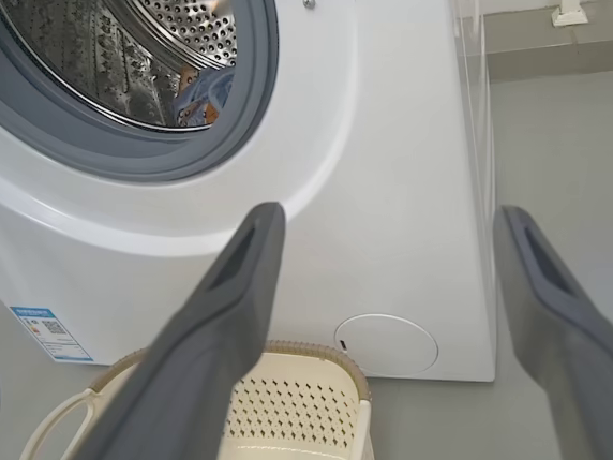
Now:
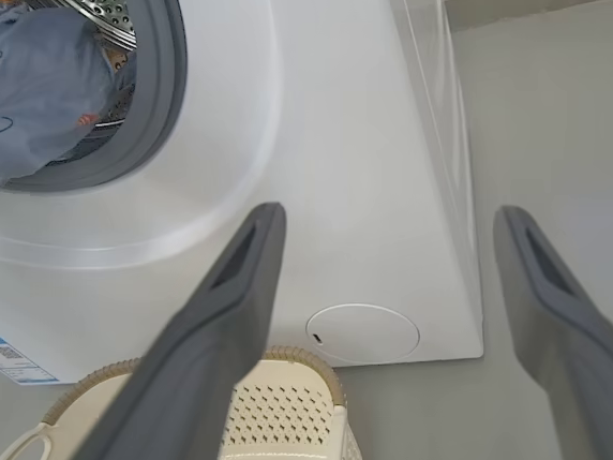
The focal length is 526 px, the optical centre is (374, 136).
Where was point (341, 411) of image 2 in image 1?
[367, 410]
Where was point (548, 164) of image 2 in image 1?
[568, 216]
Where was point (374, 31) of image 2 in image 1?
[440, 75]
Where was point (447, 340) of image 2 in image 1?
[463, 360]
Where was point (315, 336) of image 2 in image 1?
[342, 342]
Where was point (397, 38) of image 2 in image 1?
[457, 82]
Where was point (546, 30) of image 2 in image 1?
[576, 91]
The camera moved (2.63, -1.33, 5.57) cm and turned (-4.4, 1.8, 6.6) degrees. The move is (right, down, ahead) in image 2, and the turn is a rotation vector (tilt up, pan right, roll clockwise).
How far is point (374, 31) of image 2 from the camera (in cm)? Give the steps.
In image 1: (440, 75)
Lens distortion: small
Without the rotation = (440, 75) rotated by (4.4, -1.8, -6.6) degrees = (414, 28)
Shift in x = 414 - 374 = 40 px
Pixels from centre = 414 - 374 = 40 px
Depth = (focal length × move right - pixels from centre × move ahead) / shift = (526 × 2.63 - 40 × 5.57) / 40 = (1383.38 - 222.8) / 40 = 1160.58 / 40 = 29.0 cm
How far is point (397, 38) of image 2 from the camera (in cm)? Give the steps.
In image 1: (457, 82)
Lens distortion: small
Without the rotation = (457, 82) rotated by (4.4, -1.8, -6.6) degrees = (432, 33)
Shift in x = 432 - 397 = 35 px
Pixels from centre = 432 - 374 = 58 px
Depth = (focal length × move right - pixels from centre × move ahead) / shift = (526 × 2.63 - 58 × 5.57) / 35 = (1383.38 - 323.06) / 35 = 1060.32 / 35 = 30.3 cm
